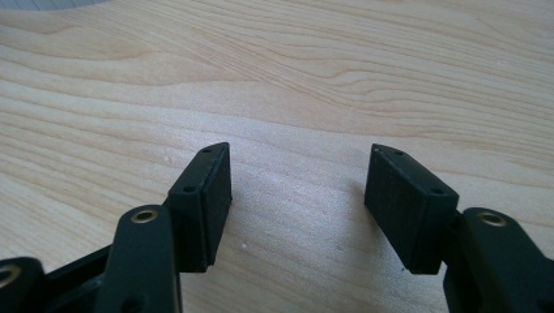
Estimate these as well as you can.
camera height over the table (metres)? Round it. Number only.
0.10
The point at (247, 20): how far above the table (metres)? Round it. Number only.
0.00
